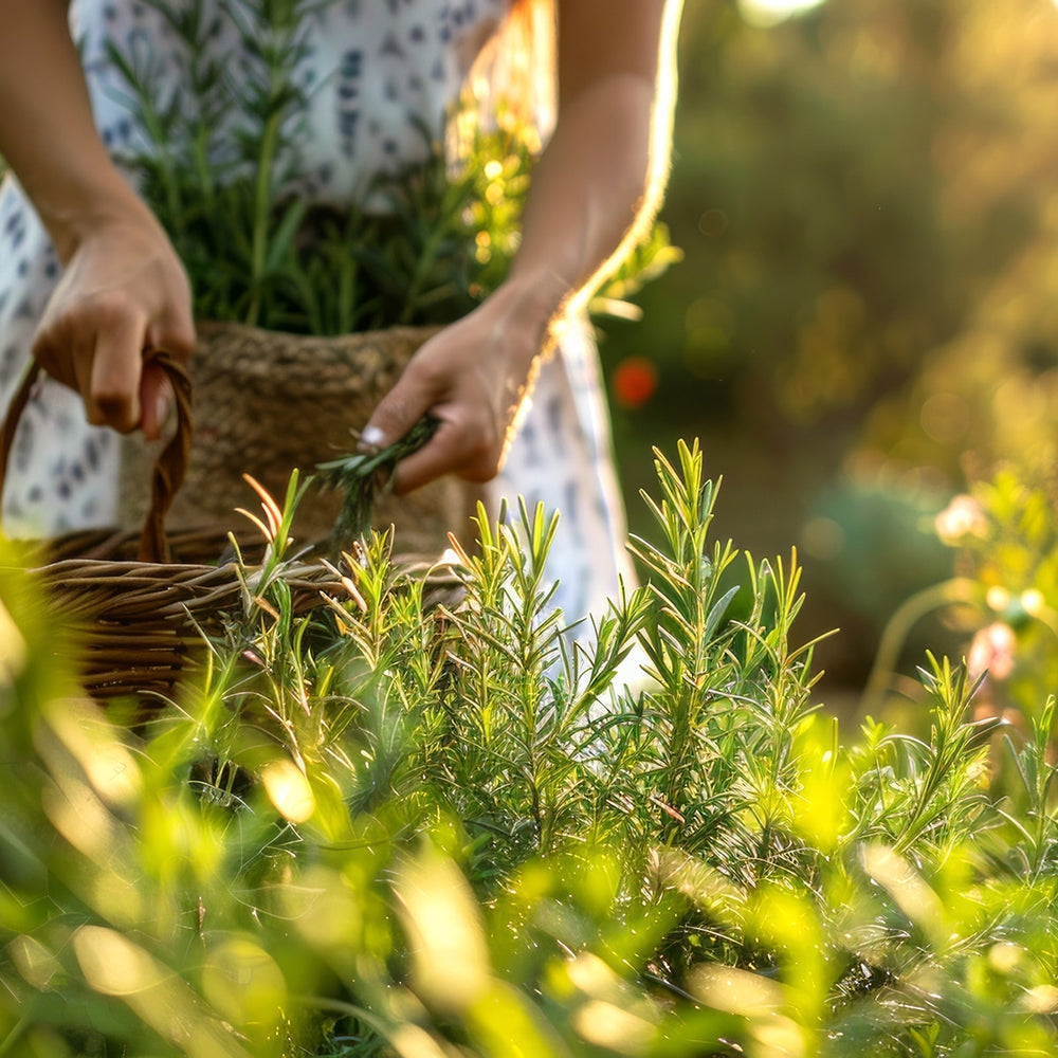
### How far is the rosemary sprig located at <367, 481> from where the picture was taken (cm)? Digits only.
123.1

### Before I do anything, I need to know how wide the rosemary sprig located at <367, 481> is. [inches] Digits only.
1.5

